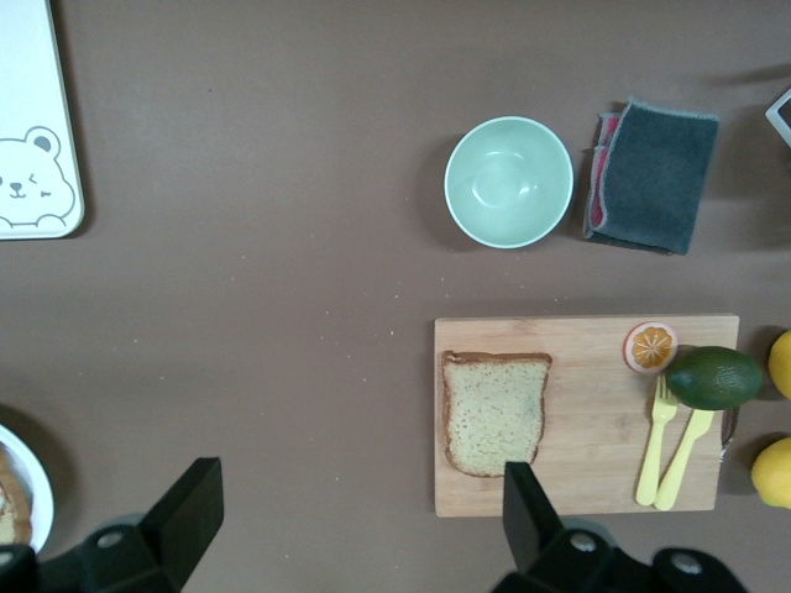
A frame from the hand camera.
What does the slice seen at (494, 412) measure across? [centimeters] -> 11.3 cm
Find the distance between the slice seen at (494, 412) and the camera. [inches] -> 20.4 in
